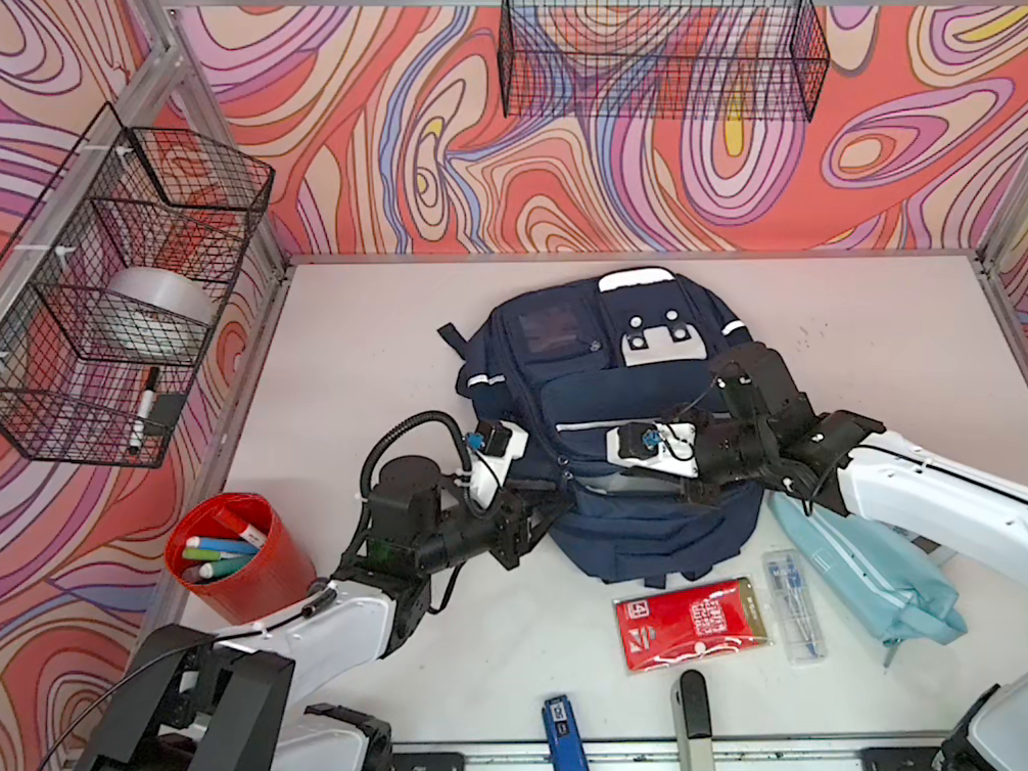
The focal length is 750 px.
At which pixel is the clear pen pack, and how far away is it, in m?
(787, 578), 0.885 m
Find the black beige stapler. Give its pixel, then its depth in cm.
(697, 717), 74.8 cm
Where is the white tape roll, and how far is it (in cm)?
(192, 295), 75.8 cm
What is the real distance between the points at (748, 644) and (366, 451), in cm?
48.0
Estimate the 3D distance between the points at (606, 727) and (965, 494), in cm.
46.8
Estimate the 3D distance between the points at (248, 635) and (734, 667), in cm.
53.6
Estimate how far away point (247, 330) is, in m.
1.188
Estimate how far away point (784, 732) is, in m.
0.789
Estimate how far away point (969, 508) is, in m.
0.528
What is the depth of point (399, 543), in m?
0.683
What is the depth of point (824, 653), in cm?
83.4
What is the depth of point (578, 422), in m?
0.867
